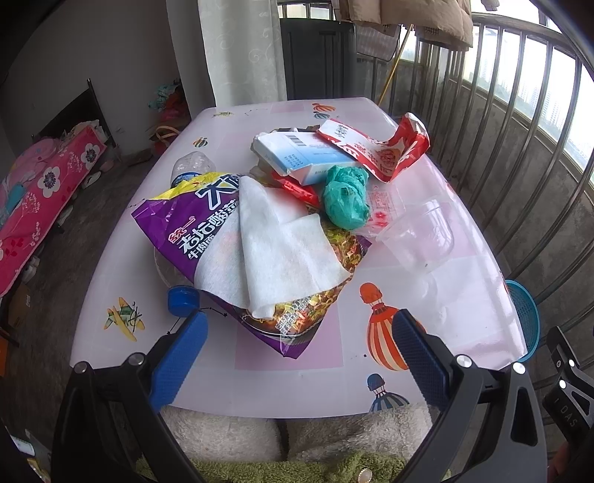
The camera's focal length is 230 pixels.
At what distance from the camera does the white tissue at column 282, row 253 appear? Use inches. Number only.
7.0
What's the range from the camera to the blue cap at column 183, row 299? Use inches. Number only.
7.0
Work out how far the plastic bottle at column 191, row 169 is from the blue cap at column 183, row 299. Use inches. Number only.
7.1
Report the point-to-point distance between the table at column 297, row 383 and pixel column 456, row 184. Use inches. Number only.
53.1
What's the range from the camera to the purple snack bag at column 193, row 230? Use inches. Number only.
7.6
Could you tell me how far apart pixel column 379, row 408 and the white-and-blue box at column 297, row 152 really are? Use inches. Number only.
10.6
Judging by depth only, is the table at column 297, row 383 nearer to the viewer than the red wrapper at column 390, row 149?
yes
Tell me the distance from the camera to the plastic bottle at column 191, row 169. Use inches. Number only.
10.6
